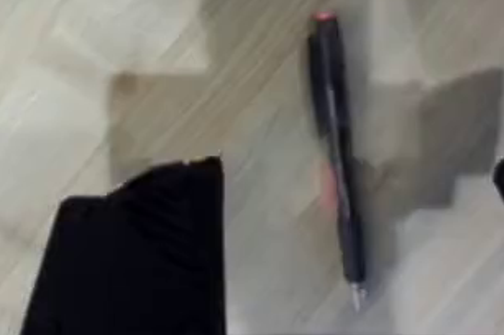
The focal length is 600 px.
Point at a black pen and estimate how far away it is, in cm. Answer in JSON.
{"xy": [327, 84], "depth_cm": 26.6}
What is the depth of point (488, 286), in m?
0.308
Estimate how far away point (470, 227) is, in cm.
29.9
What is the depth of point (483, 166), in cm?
29.2
